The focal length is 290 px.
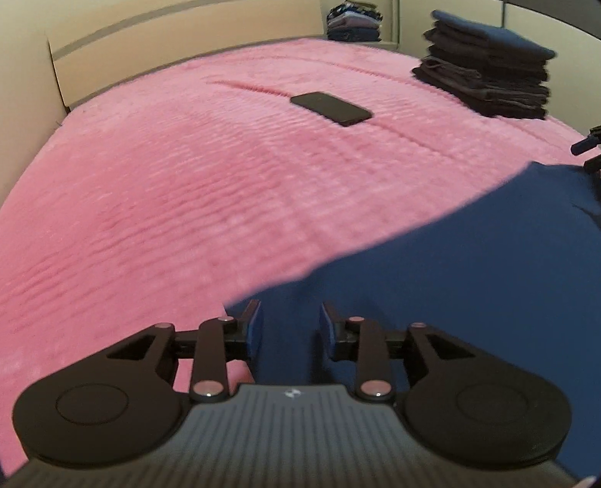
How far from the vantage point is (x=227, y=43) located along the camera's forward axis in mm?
1243

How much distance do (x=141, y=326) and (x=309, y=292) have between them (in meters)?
0.136

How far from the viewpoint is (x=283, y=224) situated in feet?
0.876

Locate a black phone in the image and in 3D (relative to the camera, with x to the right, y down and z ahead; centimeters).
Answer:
[331,108], at (5.6, -23.5, 45.9)

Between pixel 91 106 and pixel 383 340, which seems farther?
pixel 91 106

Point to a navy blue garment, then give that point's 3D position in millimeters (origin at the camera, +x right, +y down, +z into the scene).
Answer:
[471, 269], at (143, 22, 210)

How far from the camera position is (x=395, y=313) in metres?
0.189

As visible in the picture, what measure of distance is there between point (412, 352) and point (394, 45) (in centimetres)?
217.8

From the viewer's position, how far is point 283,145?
1.231 feet

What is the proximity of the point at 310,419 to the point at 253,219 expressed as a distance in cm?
23.4

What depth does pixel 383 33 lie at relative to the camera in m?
1.613

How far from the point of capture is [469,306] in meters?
0.186

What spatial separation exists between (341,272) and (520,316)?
0.154m

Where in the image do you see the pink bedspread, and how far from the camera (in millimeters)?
(183, 192), 314 millimeters

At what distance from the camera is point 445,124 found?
0.426 m

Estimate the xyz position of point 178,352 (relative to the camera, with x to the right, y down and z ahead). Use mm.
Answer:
(-42, 38, 89)

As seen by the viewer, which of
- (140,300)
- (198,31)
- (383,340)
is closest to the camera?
(383,340)

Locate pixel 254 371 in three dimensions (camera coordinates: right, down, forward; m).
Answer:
(-0.028, 0.079, 0.164)

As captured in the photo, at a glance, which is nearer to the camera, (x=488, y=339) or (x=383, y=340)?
(x=383, y=340)

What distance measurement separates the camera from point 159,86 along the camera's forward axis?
30.93 inches
